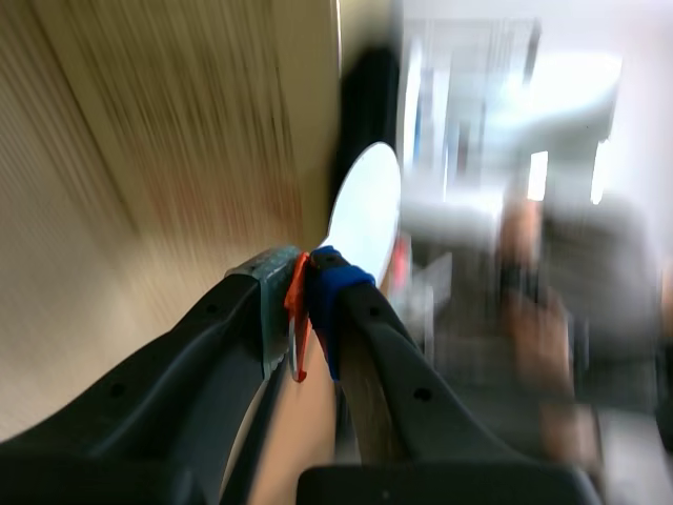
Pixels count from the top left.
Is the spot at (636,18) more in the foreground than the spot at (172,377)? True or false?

false

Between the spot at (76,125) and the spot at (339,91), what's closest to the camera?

spot at (339,91)

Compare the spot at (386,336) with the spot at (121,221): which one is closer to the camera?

spot at (386,336)

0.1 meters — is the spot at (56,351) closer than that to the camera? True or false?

false

